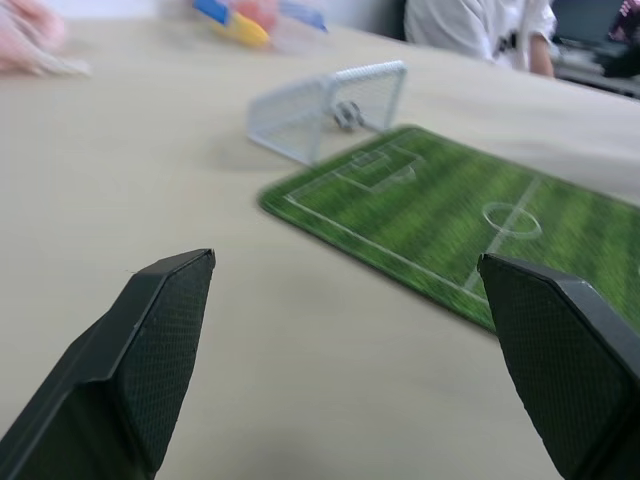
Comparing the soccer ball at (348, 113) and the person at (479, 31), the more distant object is the person.
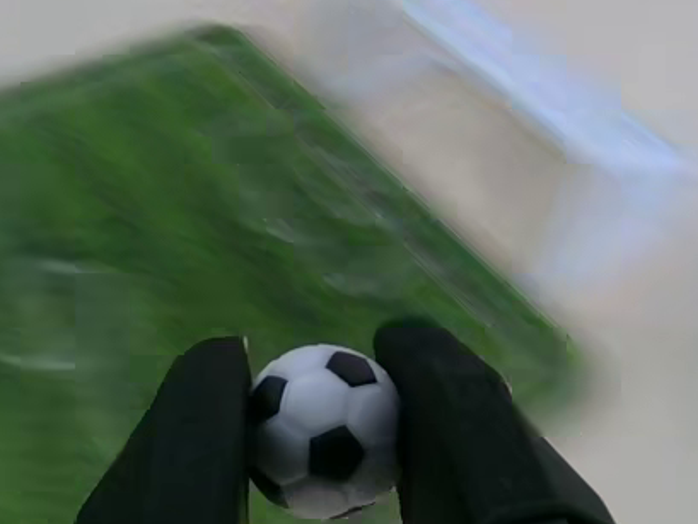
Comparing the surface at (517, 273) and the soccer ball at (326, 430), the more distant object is the surface at (517, 273).
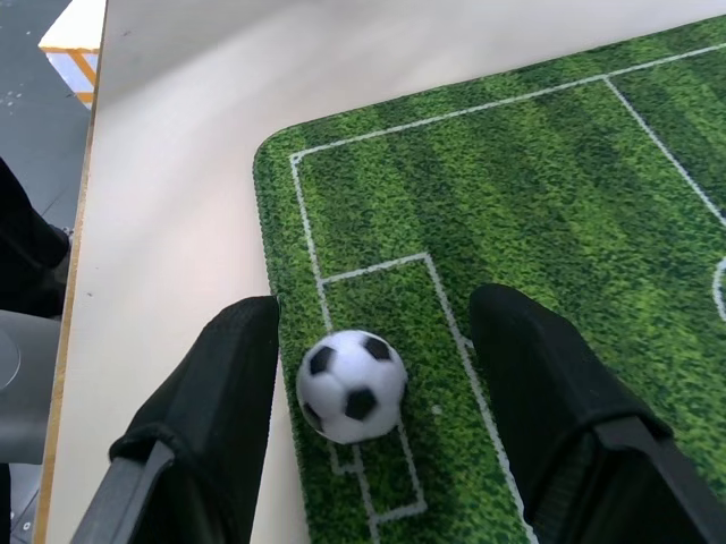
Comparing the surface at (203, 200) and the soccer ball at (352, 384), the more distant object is the surface at (203, 200).
